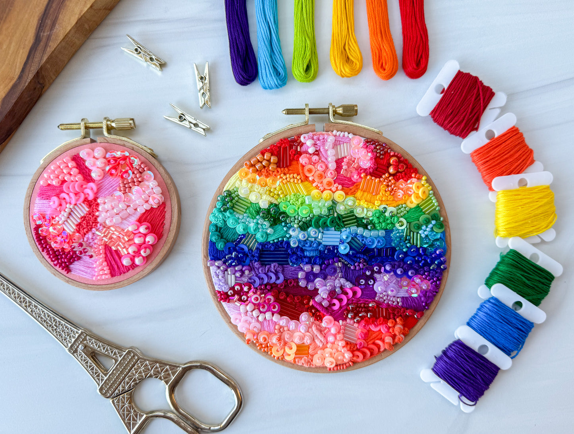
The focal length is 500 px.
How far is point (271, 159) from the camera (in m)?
0.256
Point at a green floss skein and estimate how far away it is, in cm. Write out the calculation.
Location: (521, 276)
Endpoints: (496, 265), (549, 289)
Size in the image = sqrt((549 - 496)^2 + (289 - 265)^2) = 58 px
Real size: about 3.0 cm
Distance from the camera = focal length * real size / size in the image = 500 * 3.0 / 58 = 25.9 cm
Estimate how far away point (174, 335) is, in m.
0.271
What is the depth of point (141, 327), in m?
0.271
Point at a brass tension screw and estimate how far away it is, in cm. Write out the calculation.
Location: (100, 125)
Endpoints: (58, 126), (135, 123)
Size in the image = sqrt((135 - 58)^2 + (126 - 123)^2) = 77 px
Real size: about 4.0 cm
Distance from the camera = focal length * real size / size in the image = 500 * 4.0 / 77 = 26.0 cm
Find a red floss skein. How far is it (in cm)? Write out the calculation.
Location: (462, 104)
Endpoints: (446, 130), (478, 78)
Size in the image = sqrt((478 - 446)^2 + (130 - 78)^2) = 61 px
Real size: about 3.1 cm
Distance from the camera = focal length * real size / size in the image = 500 * 3.1 / 61 = 25.4 cm
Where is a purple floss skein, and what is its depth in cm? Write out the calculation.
Location: (465, 371)
Endpoints: (442, 352), (487, 388)
Size in the image = sqrt((487 - 442)^2 + (388 - 352)^2) = 58 px
Real size: about 2.9 cm
Distance from the camera = focal length * real size / size in the image = 500 * 2.9 / 58 = 25.0 cm
